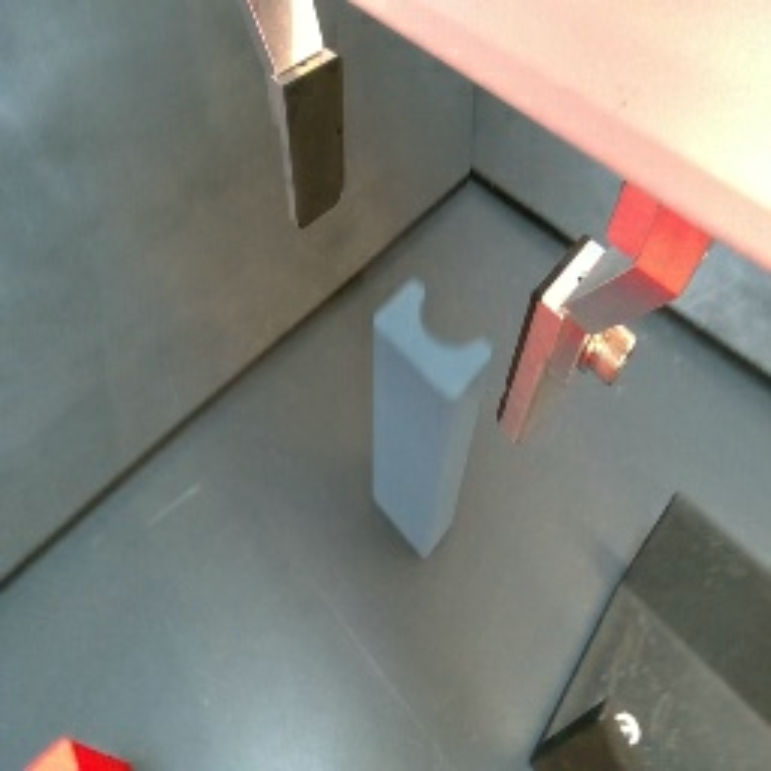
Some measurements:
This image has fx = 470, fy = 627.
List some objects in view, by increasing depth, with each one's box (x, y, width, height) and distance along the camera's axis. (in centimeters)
- red block: [608, 184, 103, 117], 8.6 cm
- blue notched block: [373, 280, 118, 277], 16.4 cm

